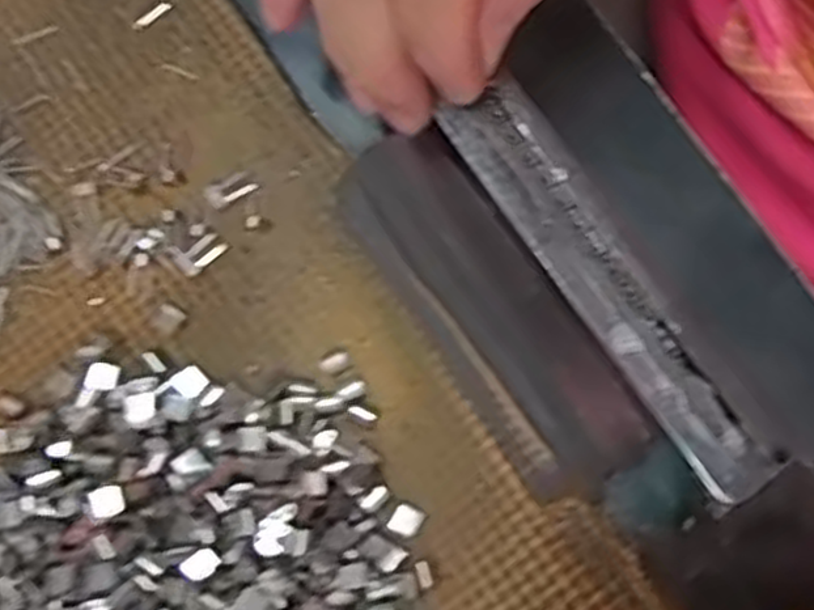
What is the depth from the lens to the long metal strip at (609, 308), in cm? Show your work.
Edges: (474, 104), (758, 492)
Physical size across the line of sight: about 11.5 cm
Apparent size = sqrt((758 - 474)^2 + (492 - 104)^2) = 481 px
Focal length: about 980 px
Distance = focal length * physical size / apparent size = 980 * 11.5 / 481 = 23.4 cm
